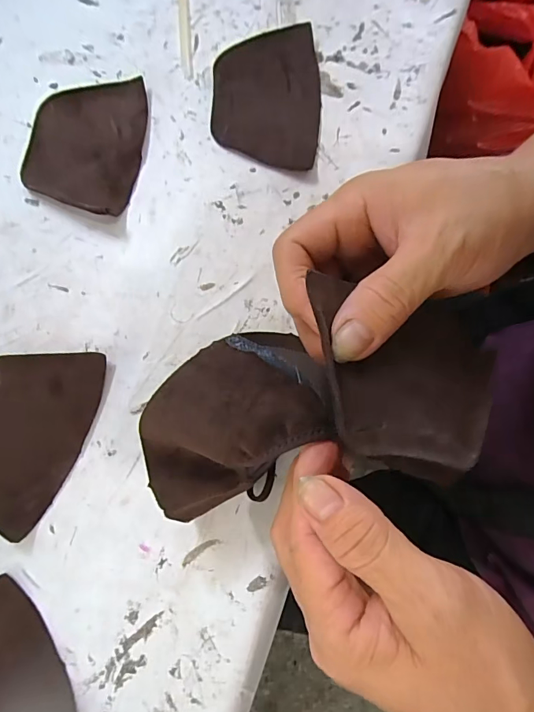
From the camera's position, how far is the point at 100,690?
0.216m

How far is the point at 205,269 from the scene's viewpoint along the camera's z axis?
0.288 meters

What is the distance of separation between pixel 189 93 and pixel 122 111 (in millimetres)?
48

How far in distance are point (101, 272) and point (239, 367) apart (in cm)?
15.6

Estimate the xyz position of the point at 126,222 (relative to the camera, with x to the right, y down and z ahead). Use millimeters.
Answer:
(-89, -82, 299)

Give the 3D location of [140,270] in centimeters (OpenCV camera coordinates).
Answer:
(-7.9, -5.0, 28.9)

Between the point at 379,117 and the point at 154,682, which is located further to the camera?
the point at 379,117

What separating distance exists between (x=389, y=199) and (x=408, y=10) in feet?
0.810

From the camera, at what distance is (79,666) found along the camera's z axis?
22.0cm

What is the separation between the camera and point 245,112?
0.316 m

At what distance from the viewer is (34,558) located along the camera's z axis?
238mm

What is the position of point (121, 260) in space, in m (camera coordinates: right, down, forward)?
(-0.091, -0.057, 0.293)

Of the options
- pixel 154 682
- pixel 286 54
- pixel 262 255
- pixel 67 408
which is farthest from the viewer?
pixel 286 54

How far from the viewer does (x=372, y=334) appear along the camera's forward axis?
166 millimetres

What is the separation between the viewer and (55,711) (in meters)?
0.209

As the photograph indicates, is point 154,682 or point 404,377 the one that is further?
point 154,682

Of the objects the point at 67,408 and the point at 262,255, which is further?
the point at 262,255

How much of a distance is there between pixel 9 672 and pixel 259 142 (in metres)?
0.347

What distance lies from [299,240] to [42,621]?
24.1 cm

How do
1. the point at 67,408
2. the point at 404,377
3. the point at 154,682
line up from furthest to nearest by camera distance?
the point at 67,408 > the point at 154,682 > the point at 404,377

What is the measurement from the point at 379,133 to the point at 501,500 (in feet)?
0.882

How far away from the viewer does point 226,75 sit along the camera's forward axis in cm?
32.4

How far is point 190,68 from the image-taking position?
331 millimetres
